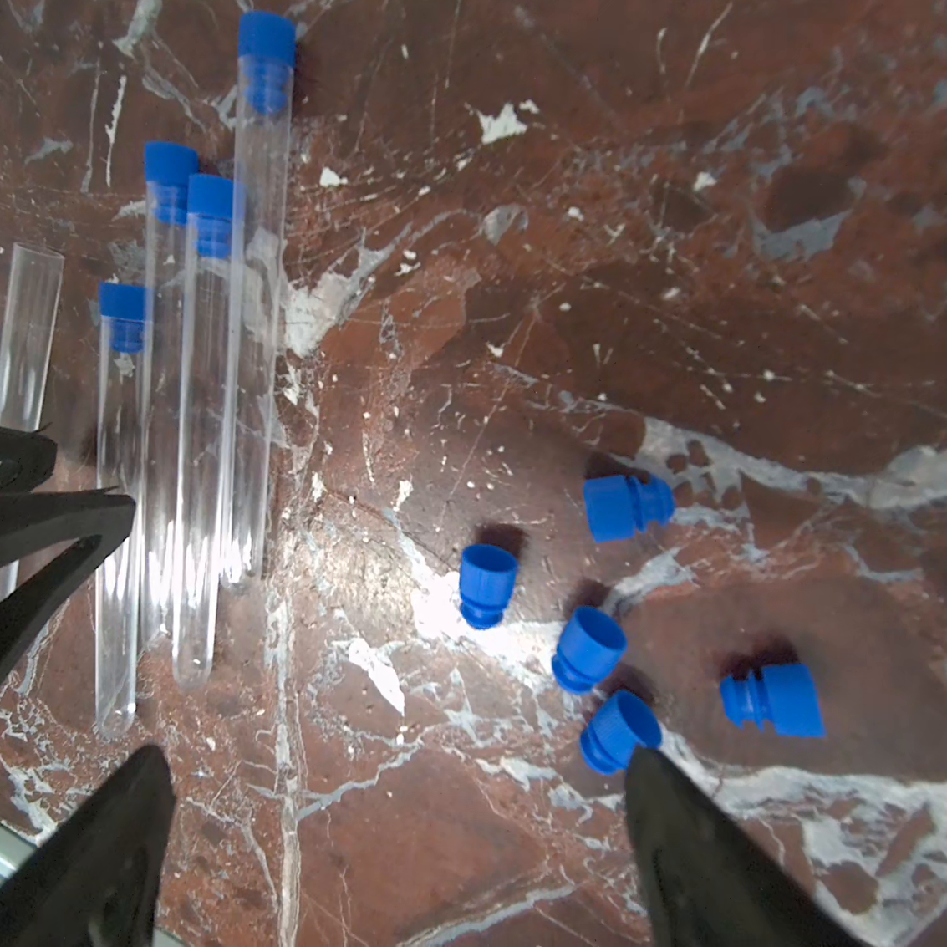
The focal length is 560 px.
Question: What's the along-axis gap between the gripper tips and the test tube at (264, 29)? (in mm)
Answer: roughly 118 mm

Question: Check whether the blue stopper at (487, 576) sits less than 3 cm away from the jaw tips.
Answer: no

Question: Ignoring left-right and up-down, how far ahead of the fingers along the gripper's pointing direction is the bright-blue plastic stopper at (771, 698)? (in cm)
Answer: roughly 3.7 cm

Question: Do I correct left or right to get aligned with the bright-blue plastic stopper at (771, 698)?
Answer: right

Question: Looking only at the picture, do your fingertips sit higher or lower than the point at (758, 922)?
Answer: higher

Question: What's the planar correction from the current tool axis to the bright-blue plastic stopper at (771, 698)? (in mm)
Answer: right: 92 mm, down: 25 mm

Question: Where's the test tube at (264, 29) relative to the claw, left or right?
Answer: left

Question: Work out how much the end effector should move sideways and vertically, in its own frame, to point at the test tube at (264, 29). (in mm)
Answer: left: 36 mm, up: 114 mm

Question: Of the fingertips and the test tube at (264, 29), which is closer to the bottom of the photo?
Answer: the fingertips

